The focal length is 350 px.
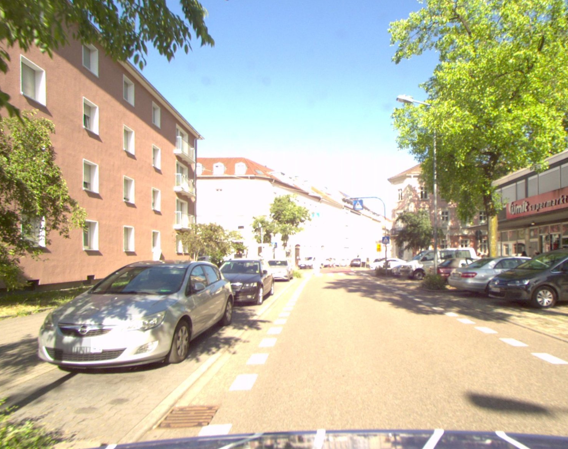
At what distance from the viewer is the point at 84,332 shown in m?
4.53

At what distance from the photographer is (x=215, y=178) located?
1863 inches

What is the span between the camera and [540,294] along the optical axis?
28.8 feet

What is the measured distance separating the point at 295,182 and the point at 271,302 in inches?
1832

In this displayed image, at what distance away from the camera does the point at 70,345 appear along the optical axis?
4.45m

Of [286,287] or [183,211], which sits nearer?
[286,287]

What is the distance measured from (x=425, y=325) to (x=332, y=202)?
60.6 m

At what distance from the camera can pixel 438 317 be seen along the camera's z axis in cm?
880

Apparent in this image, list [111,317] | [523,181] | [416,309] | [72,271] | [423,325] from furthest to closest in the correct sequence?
[523,181]
[72,271]
[416,309]
[423,325]
[111,317]

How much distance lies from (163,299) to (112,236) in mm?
15130

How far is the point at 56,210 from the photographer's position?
1036cm

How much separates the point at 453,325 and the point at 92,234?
1677cm

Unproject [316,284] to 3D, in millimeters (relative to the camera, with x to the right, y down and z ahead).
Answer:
(2009, 3465, 19715)

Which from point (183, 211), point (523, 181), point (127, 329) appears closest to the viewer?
point (127, 329)

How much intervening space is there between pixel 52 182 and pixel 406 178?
137ft

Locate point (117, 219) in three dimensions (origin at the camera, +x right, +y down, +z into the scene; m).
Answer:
(-8.64, -0.19, 19.66)

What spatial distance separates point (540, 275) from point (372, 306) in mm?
4837

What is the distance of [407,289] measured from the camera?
1646cm

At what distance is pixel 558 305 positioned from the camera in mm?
8903

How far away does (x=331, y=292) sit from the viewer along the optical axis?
15.2 m

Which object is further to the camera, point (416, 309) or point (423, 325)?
point (416, 309)

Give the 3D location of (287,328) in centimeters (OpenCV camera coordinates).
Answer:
(13, 242, 797)

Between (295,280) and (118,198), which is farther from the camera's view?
(295,280)
